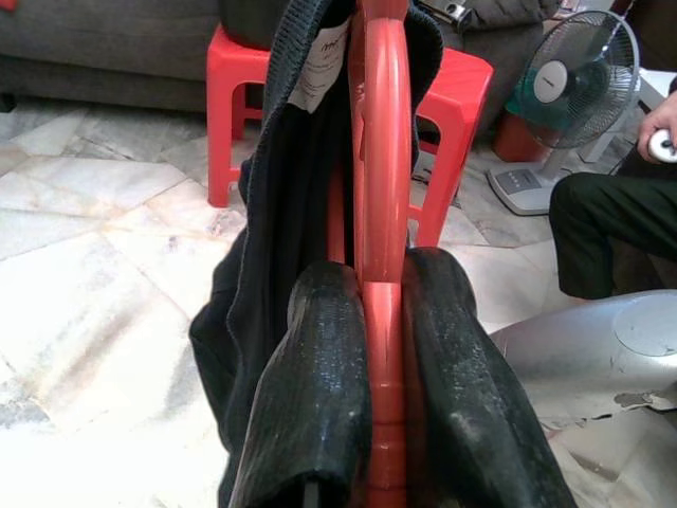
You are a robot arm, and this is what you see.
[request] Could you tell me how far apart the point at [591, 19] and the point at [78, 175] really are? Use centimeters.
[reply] 145 cm.
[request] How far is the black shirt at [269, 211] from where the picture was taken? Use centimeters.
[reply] 13 cm.
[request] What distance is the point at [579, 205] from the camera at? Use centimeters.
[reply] 83 cm.
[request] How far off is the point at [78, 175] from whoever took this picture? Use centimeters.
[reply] 122 cm.
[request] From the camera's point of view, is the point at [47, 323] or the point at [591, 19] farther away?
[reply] The point at [591, 19].
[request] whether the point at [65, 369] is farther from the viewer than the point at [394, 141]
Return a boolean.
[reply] True
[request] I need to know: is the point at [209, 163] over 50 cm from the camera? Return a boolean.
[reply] True
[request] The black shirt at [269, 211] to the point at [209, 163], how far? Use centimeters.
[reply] 109 cm.
